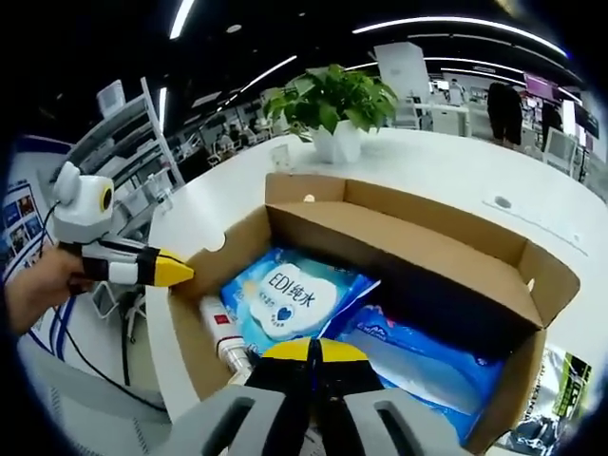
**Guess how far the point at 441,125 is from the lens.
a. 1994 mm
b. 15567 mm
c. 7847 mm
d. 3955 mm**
a

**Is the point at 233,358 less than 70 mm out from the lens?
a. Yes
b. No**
b

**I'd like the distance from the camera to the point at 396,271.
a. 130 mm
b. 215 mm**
a

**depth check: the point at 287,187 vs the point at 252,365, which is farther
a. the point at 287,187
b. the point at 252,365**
a

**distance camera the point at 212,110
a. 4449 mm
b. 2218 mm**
a

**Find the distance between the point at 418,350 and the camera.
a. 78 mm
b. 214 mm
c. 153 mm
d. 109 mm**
d

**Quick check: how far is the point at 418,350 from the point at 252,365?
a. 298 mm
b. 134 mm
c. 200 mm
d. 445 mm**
b

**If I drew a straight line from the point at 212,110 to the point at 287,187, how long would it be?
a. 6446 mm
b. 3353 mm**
a

